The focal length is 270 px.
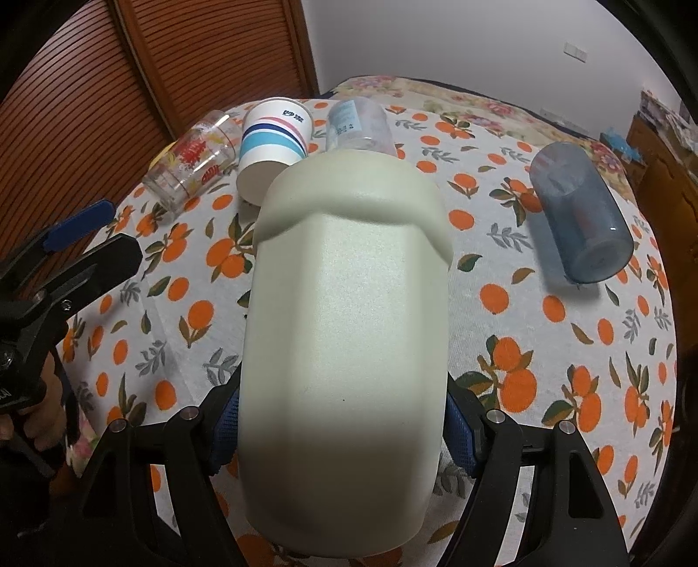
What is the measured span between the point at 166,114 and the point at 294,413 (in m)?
0.869

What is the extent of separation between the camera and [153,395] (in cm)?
14.0

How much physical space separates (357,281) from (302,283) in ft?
0.050

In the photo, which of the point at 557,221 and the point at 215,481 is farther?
the point at 557,221

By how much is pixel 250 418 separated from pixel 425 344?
5.7 centimetres

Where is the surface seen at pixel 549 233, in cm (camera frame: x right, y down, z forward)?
(17.1, -4.6, 17.0)

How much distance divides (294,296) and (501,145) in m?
0.301

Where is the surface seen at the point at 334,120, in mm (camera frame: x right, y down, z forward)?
(-6, -136, 186)

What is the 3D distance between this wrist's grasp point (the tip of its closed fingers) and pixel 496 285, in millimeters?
109

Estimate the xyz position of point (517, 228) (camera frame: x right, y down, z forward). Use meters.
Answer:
(0.137, -0.047, 0.175)

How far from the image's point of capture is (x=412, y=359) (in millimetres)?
71

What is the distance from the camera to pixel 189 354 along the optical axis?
153mm

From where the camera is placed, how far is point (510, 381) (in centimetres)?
12.4

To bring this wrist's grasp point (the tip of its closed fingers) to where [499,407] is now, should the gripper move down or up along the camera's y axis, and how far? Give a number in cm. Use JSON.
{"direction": "down", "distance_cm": 2.8}

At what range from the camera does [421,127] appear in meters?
0.257

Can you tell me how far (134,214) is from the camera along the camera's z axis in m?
0.247

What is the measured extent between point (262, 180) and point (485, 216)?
0.563ft

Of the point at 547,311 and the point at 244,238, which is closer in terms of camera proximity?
the point at 547,311

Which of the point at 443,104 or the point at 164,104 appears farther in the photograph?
the point at 443,104

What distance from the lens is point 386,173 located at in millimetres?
85

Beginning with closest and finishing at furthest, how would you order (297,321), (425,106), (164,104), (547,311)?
1. (297,321)
2. (547,311)
3. (164,104)
4. (425,106)

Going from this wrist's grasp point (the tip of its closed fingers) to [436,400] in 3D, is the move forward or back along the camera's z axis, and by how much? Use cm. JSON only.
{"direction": "back", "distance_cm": 5.4}

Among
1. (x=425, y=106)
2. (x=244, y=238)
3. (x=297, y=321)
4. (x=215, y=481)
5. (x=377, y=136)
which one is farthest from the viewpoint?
(x=425, y=106)

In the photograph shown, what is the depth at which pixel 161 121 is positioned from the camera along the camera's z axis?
0.541m

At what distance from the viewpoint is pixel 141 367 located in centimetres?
15.1

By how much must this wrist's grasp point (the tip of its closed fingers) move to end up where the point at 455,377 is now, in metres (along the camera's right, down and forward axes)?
(0.060, 0.011, 0.001)

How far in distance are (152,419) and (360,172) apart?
0.190 meters
